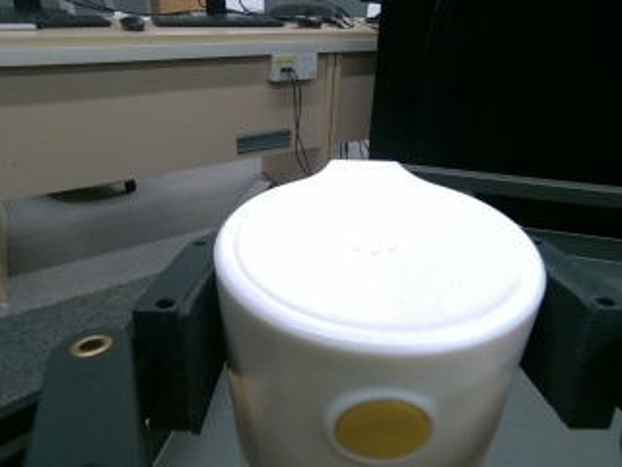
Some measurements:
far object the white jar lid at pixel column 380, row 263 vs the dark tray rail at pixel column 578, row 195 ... The dark tray rail
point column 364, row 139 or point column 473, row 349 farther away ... Point column 364, row 139
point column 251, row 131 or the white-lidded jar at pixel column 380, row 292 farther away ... Point column 251, row 131
